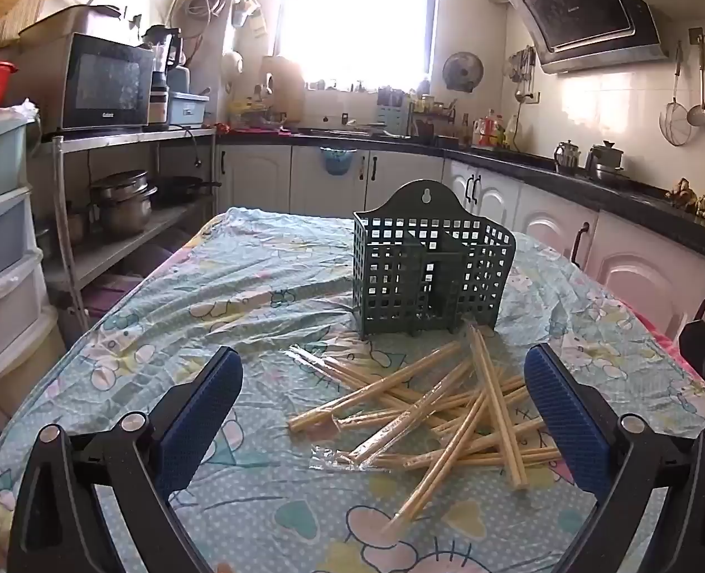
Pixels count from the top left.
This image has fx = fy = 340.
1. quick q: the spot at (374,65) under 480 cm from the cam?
yep
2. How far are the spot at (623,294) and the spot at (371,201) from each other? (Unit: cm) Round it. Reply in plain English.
Measured in 3D, the distance from the spot at (623,294) to the spot at (371,201) is 143 cm.
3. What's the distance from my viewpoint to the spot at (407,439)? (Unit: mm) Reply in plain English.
The distance between the lens and the spot at (407,439) is 247 mm.
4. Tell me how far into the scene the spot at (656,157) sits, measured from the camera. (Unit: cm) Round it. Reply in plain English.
Seen from the camera, the spot at (656,157) lies at a depth of 83 cm.
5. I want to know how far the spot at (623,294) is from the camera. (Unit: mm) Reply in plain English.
Relative to the camera, the spot at (623,294) sits at a depth of 558 mm.
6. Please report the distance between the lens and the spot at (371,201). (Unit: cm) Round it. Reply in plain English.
Along the camera's viewing axis, the spot at (371,201) is 182 cm out.
